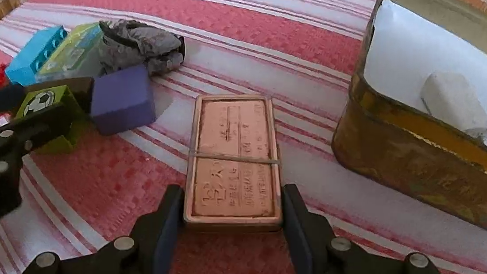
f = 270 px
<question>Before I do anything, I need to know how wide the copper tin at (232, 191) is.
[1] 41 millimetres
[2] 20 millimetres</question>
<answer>1</answer>
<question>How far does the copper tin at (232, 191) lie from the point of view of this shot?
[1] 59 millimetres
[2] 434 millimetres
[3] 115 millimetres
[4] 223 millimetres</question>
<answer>3</answer>
